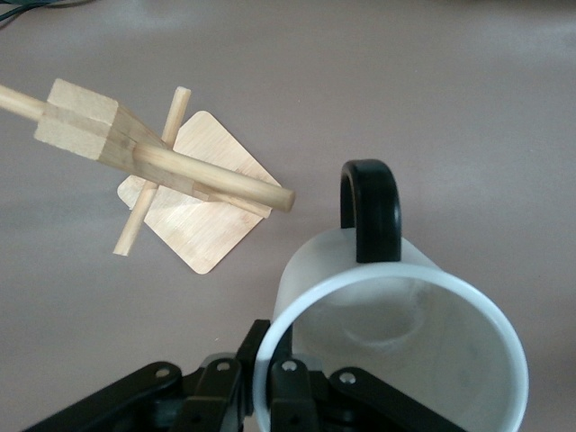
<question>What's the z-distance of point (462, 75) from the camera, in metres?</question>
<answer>That's 0.510 metres.</answer>
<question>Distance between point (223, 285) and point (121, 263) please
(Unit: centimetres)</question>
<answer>~13.8 centimetres</answer>
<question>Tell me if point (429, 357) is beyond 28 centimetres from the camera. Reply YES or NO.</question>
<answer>NO</answer>
